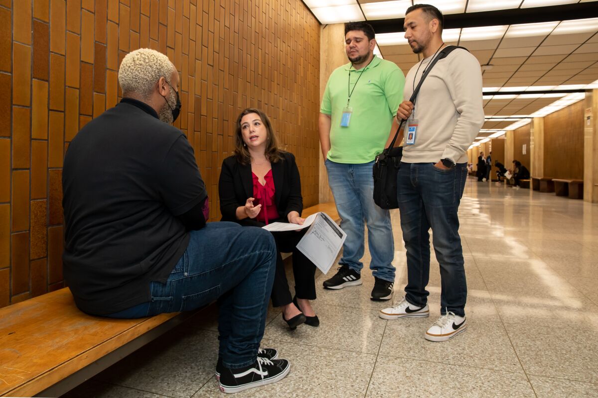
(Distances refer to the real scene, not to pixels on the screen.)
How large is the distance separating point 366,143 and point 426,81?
27.6 inches

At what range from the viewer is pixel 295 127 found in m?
4.80

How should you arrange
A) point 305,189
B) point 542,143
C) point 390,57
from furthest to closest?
point 542,143
point 390,57
point 305,189

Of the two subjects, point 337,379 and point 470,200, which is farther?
point 470,200

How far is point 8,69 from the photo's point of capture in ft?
4.89

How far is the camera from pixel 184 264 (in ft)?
4.26

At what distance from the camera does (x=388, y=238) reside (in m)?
2.62

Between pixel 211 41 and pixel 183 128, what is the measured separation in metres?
0.75

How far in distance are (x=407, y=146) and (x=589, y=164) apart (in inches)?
429

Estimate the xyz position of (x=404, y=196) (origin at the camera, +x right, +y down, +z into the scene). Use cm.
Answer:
(54, -1, 212)

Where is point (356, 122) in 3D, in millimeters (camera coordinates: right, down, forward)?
(370, -491, 2662)

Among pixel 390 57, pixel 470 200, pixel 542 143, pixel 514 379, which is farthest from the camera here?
pixel 542 143

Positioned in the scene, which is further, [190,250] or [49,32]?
[49,32]

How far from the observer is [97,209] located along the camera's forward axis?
1.17 metres

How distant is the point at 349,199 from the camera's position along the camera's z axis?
2754mm

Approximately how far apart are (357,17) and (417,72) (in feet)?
13.9

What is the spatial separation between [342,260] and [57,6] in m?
2.13

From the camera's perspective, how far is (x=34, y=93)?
1592 millimetres

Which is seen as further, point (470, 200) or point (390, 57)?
point (470, 200)

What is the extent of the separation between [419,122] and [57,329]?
1.71m

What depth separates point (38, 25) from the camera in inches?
63.1

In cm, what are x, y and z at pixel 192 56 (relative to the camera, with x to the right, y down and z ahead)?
(-69, -92, 268)

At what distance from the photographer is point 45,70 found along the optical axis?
5.38 ft
